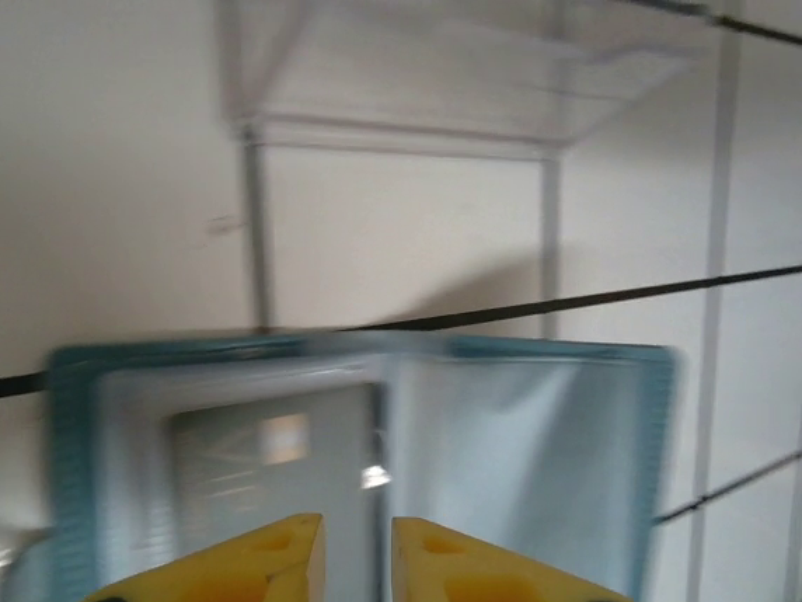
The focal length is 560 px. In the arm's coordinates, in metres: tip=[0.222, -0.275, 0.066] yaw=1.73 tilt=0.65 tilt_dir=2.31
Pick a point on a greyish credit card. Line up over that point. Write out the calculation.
Greyish credit card: at (272, 463)
Spot straight below the gripper: (250, 460)
Offset right in the image ~ 0.006 m
Offset up in the image ~ -0.002 m
Image right, in the arm's axes = (cos(yaw), sin(yaw)) = (cos(1.73), sin(1.73)) = (-0.159, 0.987)
Image up, in the arm's axes = (-sin(yaw), cos(yaw)) = (-0.987, -0.159)
Move = offset right * image right + offset up * image up = 0.006 * (-0.159, 0.987) + (-0.002) * (-0.987, -0.159) = (0.001, 0.006) m
New position = tip + move = (0.222, -0.275) + (0.001, 0.006) = (0.223, -0.269) m
Length of the move = sqrt(0.001**2 + 0.006**2) = 0.006 m
Lined up before the move (within 0.02 m)? 0.006 < 0.02, so yes
